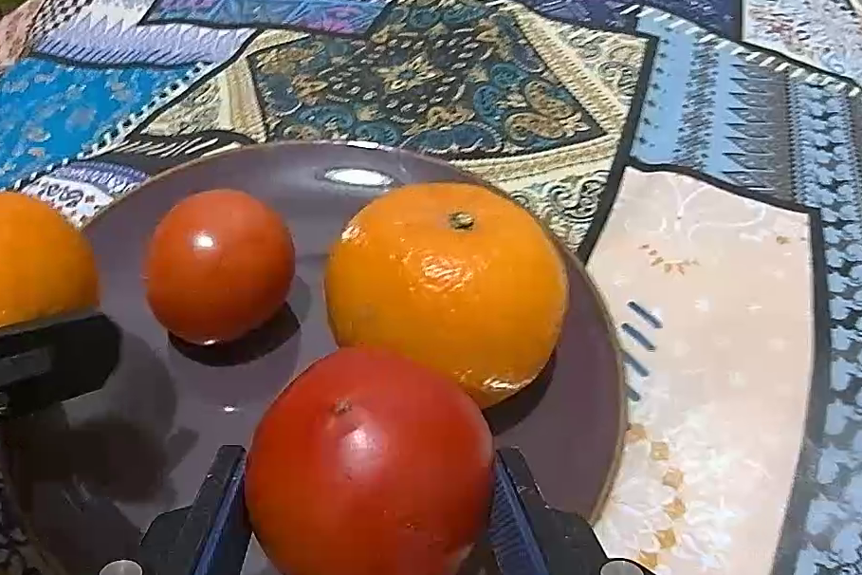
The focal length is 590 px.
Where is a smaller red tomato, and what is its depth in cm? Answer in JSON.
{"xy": [219, 265], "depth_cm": 16.1}
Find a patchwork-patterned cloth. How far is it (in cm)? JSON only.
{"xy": [715, 263], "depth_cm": 19.1}
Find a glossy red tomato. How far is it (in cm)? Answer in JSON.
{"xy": [369, 481], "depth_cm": 9.1}
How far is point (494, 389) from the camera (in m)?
0.15
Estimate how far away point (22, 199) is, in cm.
12.1
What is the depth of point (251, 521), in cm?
10.4
